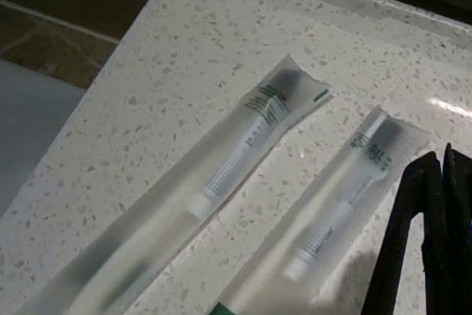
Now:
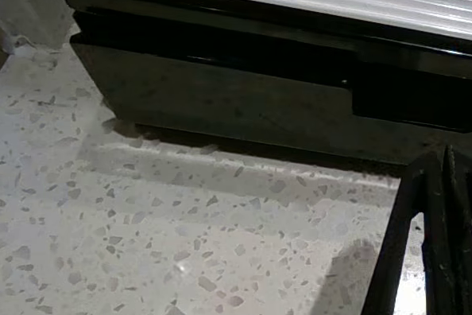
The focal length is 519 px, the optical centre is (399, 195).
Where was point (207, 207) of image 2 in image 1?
[316, 9]
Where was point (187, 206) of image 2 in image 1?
[304, 7]
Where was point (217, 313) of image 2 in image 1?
[310, 67]
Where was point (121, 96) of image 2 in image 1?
out of view
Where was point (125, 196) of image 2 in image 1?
out of view
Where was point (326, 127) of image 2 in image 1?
out of view
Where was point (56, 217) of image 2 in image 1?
out of view
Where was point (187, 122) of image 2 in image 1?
out of view
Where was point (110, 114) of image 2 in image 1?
out of view
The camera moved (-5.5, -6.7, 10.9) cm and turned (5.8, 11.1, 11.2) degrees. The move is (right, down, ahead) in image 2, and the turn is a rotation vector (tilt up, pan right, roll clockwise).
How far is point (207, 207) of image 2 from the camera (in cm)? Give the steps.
In image 1: (316, 9)
Lens distortion: small
Without the rotation = (316, 9) rotated by (-5.8, -11.1, -11.2) degrees = (182, 87)
Parallax in y = 87 − 207 = -120 px
Pixels from centre = 87 − 195 = -108 px
Depth = (focal length × move down − pixels from centre × move ahead) / parallax = (519 × (-6.7) − (-108) × 10.9) / (-120) = (-3477.3 − (-1177.2)) / (-120) = -2300.1 / (-120) = 19.2 cm
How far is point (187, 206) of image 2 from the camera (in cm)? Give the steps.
In image 1: (304, 7)
Lens distortion: small
Without the rotation = (304, 7) rotated by (-5.8, -11.1, -11.2) degrees = (168, 87)
Parallax in y = 87 − 206 = -119 px
Pixels from centre = 87 − 195 = -108 px
Depth = (focal length × move down − pixels from centre × move ahead) / parallax = (519 × (-6.7) − (-108) × 10.9) / (-119) = (-3477.3 − (-1177.2)) / (-119) = -2300.1 / (-119) = 19.3 cm
